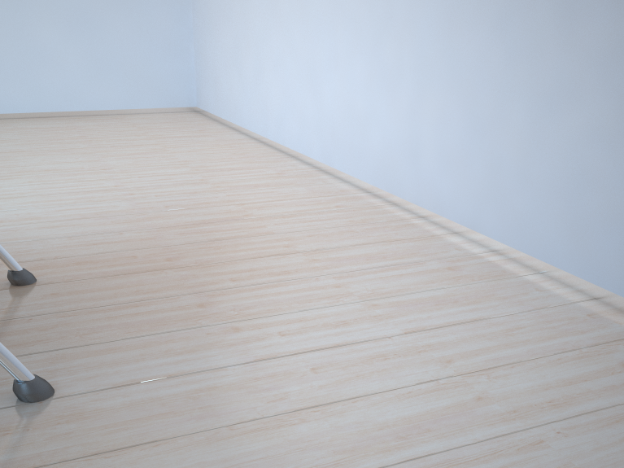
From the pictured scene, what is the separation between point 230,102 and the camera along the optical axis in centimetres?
542

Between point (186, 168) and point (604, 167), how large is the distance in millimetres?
2460

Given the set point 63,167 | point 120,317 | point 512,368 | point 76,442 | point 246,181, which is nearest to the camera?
point 76,442

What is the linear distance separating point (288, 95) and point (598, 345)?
9.39ft

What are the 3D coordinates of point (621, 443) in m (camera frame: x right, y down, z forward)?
(0.60, 0.41, 1.36)

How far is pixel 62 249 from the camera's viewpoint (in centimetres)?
256

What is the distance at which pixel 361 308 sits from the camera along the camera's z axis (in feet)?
6.68

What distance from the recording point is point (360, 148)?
346cm

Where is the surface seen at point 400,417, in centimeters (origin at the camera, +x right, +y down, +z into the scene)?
(18, 38, 146)

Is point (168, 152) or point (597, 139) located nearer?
point (597, 139)

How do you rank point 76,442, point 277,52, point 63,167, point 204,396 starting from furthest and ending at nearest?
point 277,52
point 63,167
point 204,396
point 76,442

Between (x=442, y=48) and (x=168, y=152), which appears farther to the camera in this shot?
(x=168, y=152)

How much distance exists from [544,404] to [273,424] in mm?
578

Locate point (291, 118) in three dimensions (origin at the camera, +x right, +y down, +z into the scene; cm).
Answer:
(-12, -68, 428)

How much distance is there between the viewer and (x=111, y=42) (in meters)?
6.02

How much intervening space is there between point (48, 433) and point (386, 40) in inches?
88.7

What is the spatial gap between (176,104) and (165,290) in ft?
14.5

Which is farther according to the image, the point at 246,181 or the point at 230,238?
the point at 246,181

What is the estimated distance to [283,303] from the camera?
2.07 meters

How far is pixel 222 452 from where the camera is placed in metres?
1.35

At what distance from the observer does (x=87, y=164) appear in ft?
13.3

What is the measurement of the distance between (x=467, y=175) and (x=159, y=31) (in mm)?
4214

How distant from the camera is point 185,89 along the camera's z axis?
635cm
